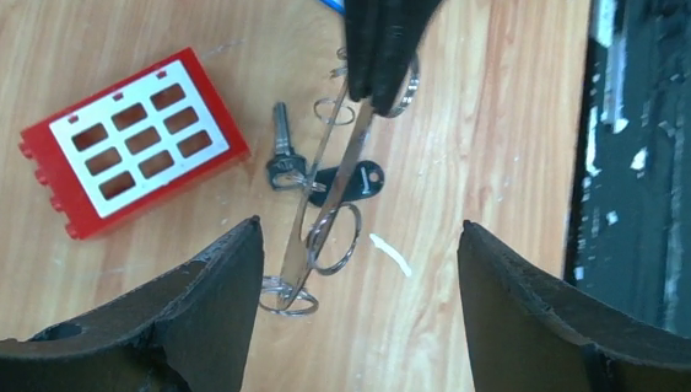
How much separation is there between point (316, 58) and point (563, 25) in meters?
0.168

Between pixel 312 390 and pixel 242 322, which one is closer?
pixel 242 322

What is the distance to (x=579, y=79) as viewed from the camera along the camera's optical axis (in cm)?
34.2

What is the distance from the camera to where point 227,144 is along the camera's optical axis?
11.07 inches

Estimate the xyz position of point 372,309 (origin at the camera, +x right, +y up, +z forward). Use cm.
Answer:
(1.6, -6.6, 31.7)

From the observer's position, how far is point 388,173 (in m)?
0.323

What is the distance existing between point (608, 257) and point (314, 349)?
19.4 cm

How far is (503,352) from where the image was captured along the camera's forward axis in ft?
0.339

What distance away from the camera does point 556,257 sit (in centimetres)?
33.2

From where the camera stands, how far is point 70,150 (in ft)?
0.886

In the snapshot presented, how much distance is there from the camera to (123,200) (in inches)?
10.72

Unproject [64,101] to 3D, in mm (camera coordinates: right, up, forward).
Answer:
(-160, 54, 304)

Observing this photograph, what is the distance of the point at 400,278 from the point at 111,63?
8.31 inches

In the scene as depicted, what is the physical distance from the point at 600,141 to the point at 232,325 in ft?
0.994

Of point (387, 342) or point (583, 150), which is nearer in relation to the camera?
point (387, 342)

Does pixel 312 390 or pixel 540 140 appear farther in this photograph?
pixel 540 140

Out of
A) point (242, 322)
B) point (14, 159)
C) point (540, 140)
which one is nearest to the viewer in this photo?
point (242, 322)

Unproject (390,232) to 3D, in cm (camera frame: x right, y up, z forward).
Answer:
(2.7, -2.2, 32.1)

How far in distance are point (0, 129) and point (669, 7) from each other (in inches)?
16.83

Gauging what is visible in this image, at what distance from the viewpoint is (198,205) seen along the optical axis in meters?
0.309

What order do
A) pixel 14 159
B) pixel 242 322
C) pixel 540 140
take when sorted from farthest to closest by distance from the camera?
pixel 540 140 → pixel 14 159 → pixel 242 322

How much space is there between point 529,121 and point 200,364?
29.2 cm

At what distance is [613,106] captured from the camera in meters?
0.344
